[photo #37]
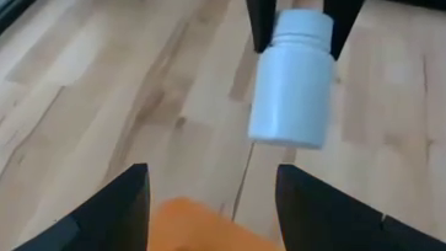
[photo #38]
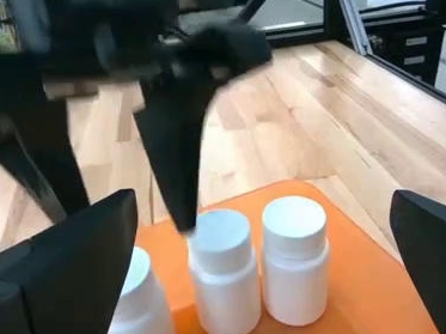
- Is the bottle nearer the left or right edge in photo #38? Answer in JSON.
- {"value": "right"}
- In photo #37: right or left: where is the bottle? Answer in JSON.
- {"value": "right"}
